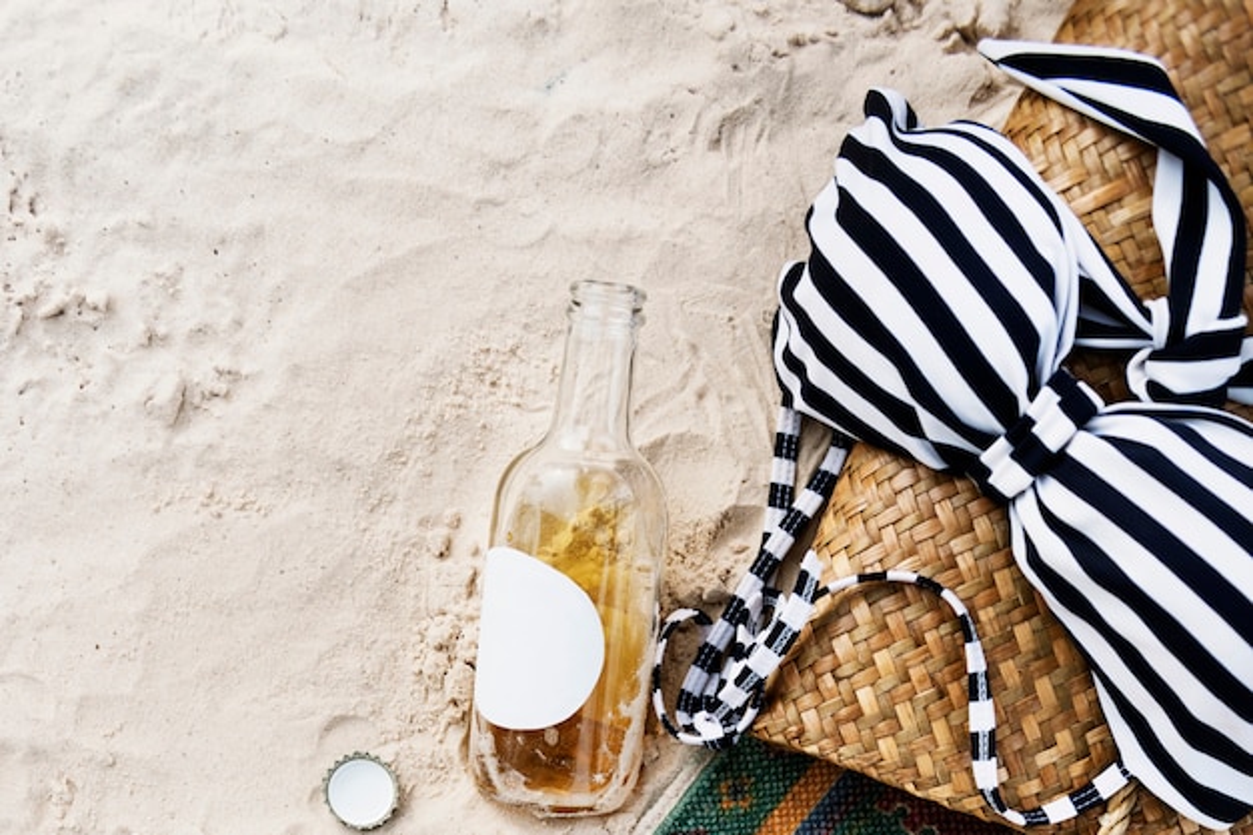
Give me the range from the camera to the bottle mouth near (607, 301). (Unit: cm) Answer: 68.9
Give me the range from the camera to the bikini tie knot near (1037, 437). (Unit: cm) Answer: 67.0
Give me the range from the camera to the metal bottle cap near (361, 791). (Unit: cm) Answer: 74.1
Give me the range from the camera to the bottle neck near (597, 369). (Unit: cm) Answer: 70.3
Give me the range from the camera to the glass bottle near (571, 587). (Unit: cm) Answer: 69.3
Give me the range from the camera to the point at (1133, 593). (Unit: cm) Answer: 65.5
